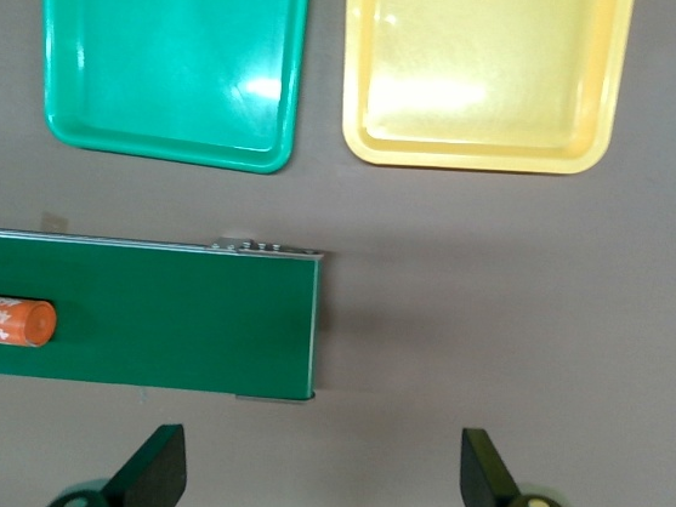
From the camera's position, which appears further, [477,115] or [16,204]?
[16,204]

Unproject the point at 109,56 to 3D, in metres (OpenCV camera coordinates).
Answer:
(-0.235, -0.203, 0.498)

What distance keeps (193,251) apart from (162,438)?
1.116ft

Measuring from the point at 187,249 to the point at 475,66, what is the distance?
340mm

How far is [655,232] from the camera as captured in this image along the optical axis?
0.492m

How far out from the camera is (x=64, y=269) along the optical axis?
18.63 inches

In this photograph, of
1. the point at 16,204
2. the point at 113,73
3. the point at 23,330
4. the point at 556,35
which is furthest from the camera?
the point at 16,204

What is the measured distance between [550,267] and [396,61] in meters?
0.275

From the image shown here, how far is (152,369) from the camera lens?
0.490 m

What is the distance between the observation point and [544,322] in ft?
1.707

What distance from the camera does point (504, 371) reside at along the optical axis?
1.758ft

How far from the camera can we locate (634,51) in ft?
1.505

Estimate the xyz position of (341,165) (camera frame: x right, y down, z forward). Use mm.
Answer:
(4, -93, 502)

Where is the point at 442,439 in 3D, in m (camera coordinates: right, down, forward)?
(0.127, 0.227, 0.559)

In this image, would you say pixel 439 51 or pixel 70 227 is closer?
pixel 439 51

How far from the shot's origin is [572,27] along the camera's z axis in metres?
0.459

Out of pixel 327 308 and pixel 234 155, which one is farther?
pixel 327 308

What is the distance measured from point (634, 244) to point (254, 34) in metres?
0.459

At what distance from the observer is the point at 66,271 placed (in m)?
0.473

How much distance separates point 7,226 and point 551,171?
0.596 m

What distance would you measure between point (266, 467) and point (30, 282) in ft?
1.116

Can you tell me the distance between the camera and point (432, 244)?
0.512 m

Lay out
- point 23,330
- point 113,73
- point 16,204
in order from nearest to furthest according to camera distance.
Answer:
1. point 23,330
2. point 113,73
3. point 16,204
